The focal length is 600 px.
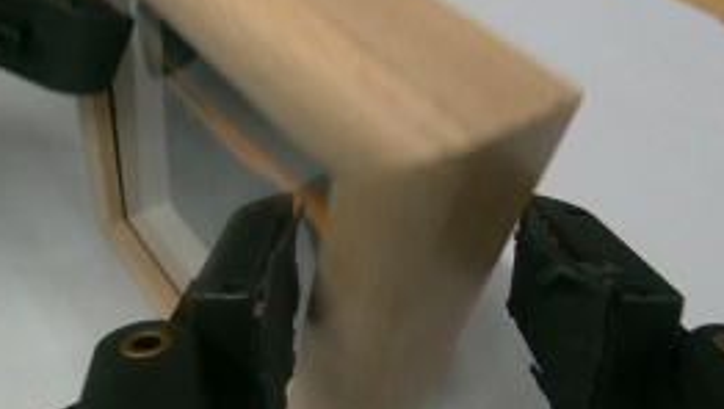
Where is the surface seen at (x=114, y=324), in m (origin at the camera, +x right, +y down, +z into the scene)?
(-0.077, 0.038, 0.185)

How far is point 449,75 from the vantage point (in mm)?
72

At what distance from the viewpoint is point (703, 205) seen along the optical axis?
21.9 centimetres

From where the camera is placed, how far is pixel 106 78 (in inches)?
5.34

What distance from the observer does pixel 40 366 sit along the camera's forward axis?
0.176 metres

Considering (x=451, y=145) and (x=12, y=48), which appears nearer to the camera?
(x=451, y=145)

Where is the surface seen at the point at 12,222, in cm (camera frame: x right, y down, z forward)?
(-12.4, 0.6, 20.9)

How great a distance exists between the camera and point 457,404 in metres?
0.171

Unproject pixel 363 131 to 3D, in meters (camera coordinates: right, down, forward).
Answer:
(0.000, -0.008, 0.065)

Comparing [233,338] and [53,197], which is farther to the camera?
[53,197]

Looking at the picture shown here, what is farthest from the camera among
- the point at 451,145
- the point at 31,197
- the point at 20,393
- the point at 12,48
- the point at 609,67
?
the point at 609,67

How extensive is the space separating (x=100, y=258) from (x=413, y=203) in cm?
16.5

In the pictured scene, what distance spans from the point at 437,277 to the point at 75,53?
0.094 metres

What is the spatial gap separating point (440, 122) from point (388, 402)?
0.054m

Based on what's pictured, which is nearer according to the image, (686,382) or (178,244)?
(686,382)

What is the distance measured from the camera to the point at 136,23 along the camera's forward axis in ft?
0.462

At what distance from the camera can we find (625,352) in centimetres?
7.1

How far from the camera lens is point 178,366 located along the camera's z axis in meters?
0.062

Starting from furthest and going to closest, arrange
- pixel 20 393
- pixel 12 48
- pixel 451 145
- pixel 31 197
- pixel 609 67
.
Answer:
1. pixel 609 67
2. pixel 31 197
3. pixel 20 393
4. pixel 12 48
5. pixel 451 145

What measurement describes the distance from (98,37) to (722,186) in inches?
8.50

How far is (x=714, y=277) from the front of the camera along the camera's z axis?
0.657 feet

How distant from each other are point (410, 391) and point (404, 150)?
59mm
